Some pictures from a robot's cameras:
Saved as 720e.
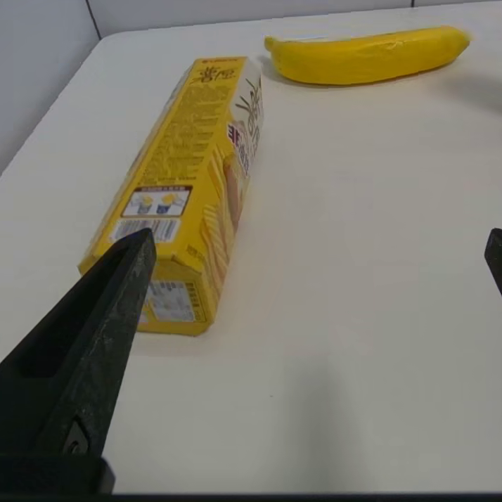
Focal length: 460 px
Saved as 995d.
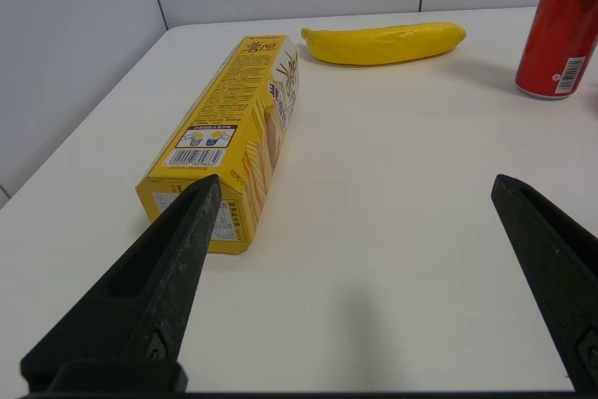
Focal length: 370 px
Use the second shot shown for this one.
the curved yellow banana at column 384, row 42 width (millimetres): 40
